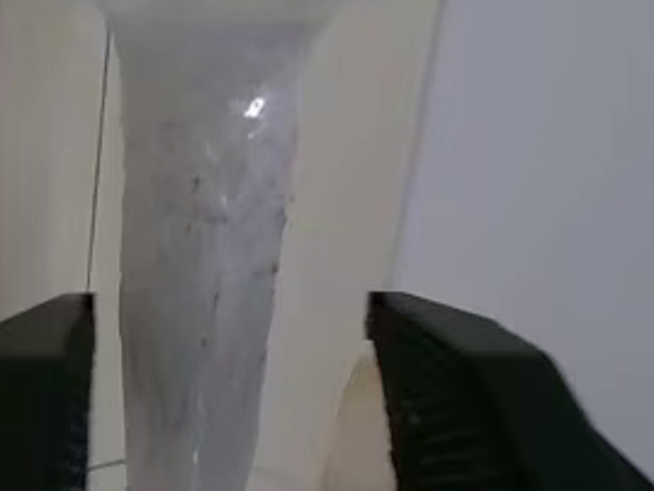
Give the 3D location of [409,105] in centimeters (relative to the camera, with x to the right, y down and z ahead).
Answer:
(4.2, -7.4, 51.8)

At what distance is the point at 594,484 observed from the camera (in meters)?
0.071

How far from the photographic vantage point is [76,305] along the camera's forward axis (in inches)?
3.26

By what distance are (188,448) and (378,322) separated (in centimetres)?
2.9

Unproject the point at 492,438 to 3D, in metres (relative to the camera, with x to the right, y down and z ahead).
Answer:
(0.012, 0.014, 0.075)

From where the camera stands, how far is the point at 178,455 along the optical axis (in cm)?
10.8

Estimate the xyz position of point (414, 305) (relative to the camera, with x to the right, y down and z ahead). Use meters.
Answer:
(0.008, 0.006, 0.093)

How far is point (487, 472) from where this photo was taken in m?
0.075

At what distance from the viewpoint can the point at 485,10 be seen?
508 millimetres

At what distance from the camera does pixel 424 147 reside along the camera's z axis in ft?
1.771

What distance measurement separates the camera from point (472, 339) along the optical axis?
0.280 feet

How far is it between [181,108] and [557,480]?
45mm

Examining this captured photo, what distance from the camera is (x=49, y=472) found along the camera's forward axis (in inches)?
2.55

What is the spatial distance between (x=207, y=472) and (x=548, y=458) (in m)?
0.049

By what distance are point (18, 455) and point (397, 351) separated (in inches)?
1.45

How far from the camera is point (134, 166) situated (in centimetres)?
9.4
